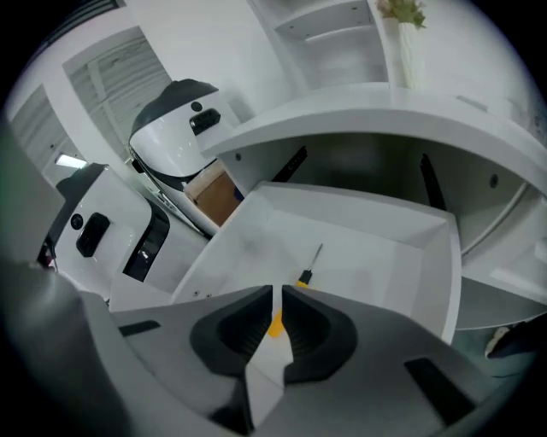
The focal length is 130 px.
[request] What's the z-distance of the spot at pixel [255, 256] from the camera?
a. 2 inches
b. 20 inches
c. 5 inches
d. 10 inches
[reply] d
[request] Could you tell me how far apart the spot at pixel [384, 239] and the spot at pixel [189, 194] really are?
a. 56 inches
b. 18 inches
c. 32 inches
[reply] b
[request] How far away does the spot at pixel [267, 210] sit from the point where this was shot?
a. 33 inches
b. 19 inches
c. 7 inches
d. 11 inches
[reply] d
